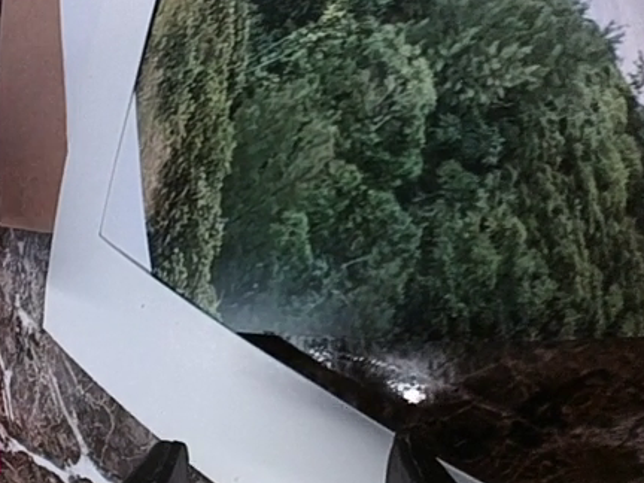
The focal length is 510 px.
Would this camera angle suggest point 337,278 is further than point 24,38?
No

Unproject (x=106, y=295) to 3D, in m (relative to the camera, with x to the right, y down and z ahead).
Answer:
(-0.067, 0.018, 0.150)

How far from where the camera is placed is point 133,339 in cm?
14.6

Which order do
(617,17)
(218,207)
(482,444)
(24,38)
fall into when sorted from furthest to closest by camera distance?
(24,38)
(218,207)
(482,444)
(617,17)

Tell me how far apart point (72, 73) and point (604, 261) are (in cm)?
15.6

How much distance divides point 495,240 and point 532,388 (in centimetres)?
3.1

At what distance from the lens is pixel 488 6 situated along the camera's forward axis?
0.277ft

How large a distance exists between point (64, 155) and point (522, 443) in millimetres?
154

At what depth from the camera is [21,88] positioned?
0.162m

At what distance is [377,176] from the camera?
0.100m

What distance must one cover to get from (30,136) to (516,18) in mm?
162

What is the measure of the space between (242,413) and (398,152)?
0.256 feet

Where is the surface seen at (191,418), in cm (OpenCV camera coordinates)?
(-3.7, 5.1, 13.8)

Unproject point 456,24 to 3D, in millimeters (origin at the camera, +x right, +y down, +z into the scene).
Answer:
(26, -40, 88)

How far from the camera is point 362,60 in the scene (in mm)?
98

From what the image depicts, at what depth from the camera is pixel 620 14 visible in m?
0.073

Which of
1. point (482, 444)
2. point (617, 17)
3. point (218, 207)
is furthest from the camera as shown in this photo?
point (218, 207)

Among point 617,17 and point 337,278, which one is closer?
point 617,17

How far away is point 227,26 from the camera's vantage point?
0.113 meters

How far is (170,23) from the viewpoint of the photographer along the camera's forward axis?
0.400 feet

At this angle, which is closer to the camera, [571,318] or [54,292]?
[571,318]

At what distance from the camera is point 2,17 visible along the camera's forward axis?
168mm

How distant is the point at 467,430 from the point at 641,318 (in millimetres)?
42
